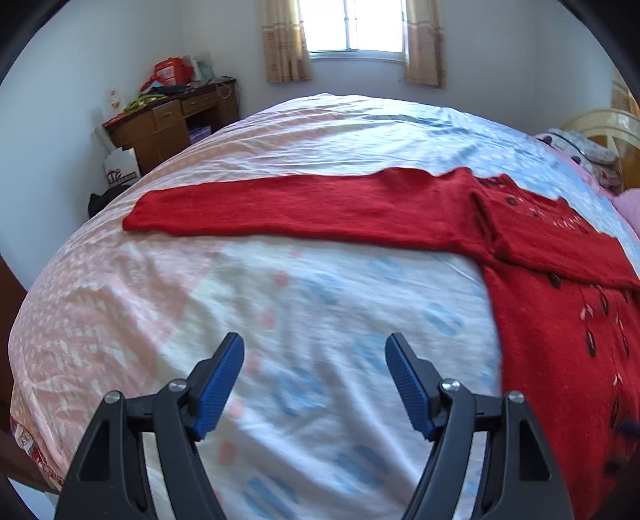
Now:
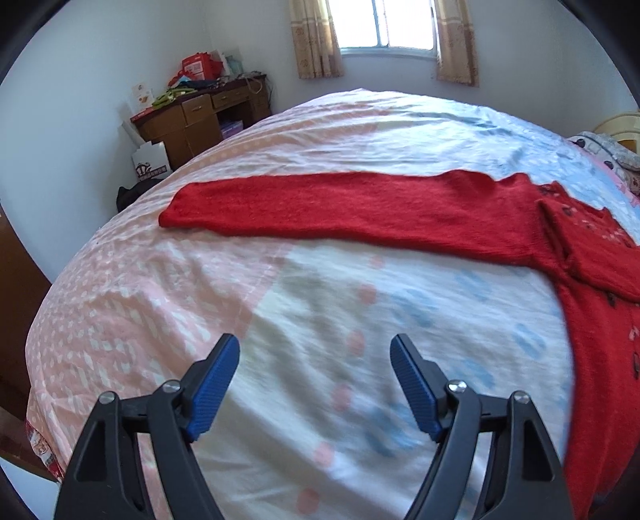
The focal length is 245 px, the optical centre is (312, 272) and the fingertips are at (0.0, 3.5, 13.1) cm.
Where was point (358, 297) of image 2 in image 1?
[273, 281]
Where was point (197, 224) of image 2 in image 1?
[153, 228]
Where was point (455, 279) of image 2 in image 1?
[368, 264]
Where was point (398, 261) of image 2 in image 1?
[314, 251]
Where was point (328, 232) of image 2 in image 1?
[257, 229]
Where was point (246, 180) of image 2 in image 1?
[198, 187]
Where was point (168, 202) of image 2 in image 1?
[131, 208]
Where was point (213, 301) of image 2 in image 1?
[161, 289]
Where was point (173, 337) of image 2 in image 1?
[129, 318]
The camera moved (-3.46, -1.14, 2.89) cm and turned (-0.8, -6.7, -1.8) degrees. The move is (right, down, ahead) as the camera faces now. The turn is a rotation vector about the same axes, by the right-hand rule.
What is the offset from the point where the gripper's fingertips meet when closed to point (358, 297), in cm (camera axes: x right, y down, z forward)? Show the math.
In image 1: (273, 281)
Lens distortion: small
With the camera's turn undone = (273, 281) rotated by (0.8, 6.7, 1.8) degrees = (302, 277)
Shift in x = 302 - 358 = -56 px
Pixels from centre = 302 - 312 = -10 px
Depth = (focal length * move right - pixels from centre * move ahead) / shift = (245 * (-3.46) - (-10) * 2.89) / (-56) = (-847.7 - (-28.9)) / (-56) = -818.8 / (-56) = 14.6 cm
Right of the camera = (x - centre x) * depth / focal length = (358 - 312) * 14.6 / 245 = 2.7 cm
Down from the camera = (y - centre y) * depth / focal length = (297 - 272) * 14.6 / 245 = 1.5 cm
From the fingertips = (right, down, depth) - fingertips = (2.7, 1.5, 14.6) - (0.0, 3.5, 13.1) = (2.7, -2.0, 1.5) cm
Between the fingers? no
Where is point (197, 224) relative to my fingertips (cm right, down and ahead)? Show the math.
In image 1: (153, 228)
Lens distortion: too large to triangulate
Depth by eye ≈ 20.5 cm
Right of the camera ≈ -10.6 cm
Down from the camera ≈ -4.4 cm
From the fingertips = (right, down, depth) - fingertips = (-10.6, -4.4, 20.5) - (0.0, 3.5, 13.1) = (-10.6, -7.9, 7.4) cm
Between the fingers? no
